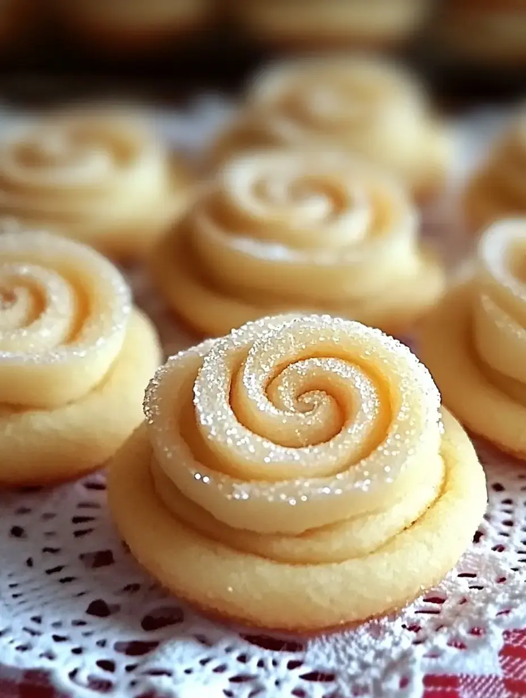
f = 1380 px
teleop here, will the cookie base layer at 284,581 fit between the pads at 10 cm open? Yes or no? Yes.
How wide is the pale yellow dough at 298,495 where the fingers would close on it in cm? About 5.4 cm.
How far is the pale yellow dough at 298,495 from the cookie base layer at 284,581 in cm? It's about 1.3 cm.
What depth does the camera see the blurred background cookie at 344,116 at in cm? The blurred background cookie at 344,116 sits about 31.2 cm away.
